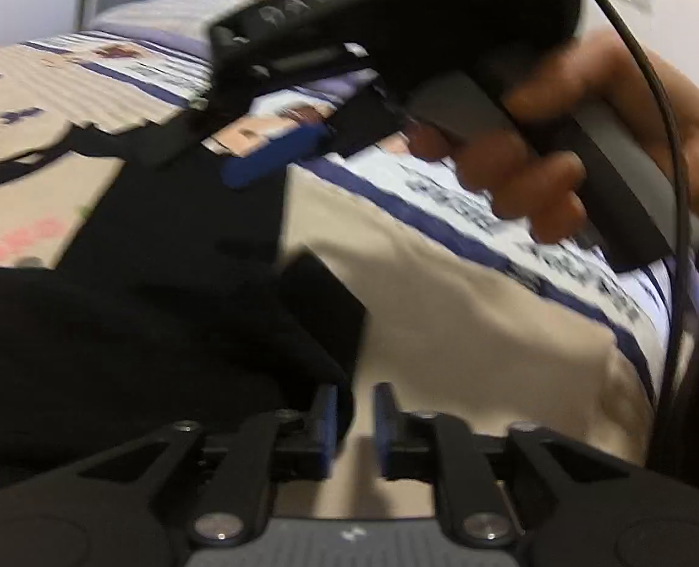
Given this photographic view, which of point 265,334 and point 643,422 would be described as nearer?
point 265,334

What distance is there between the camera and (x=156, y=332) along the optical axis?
0.635ft

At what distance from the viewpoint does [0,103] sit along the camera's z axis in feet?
1.51

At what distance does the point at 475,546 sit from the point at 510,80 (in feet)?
0.49

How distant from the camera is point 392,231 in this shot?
1.106ft

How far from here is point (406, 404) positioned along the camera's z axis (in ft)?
0.67

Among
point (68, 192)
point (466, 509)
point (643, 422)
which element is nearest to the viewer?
point (466, 509)

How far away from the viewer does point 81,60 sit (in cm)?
68.2

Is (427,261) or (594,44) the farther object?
(427,261)

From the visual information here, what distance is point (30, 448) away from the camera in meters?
0.13

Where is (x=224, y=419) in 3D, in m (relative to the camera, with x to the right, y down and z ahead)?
(-0.049, 0.053, 0.169)

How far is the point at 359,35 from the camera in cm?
13.3

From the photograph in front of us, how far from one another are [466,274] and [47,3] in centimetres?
175.3

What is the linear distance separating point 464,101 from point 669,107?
0.249 ft

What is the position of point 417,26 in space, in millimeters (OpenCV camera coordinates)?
(22, -85, 133)

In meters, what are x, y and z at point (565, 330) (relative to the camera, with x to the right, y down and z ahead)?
(0.137, 0.030, 0.267)

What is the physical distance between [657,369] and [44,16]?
6.256 ft

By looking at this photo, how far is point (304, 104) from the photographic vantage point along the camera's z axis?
578mm

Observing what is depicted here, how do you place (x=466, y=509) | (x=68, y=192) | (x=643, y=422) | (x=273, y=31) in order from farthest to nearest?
(x=68, y=192) → (x=643, y=422) → (x=273, y=31) → (x=466, y=509)

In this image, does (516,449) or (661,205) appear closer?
(516,449)

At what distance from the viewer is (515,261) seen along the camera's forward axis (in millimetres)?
343

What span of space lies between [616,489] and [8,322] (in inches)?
9.24

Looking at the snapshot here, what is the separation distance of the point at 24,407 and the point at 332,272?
0.19m
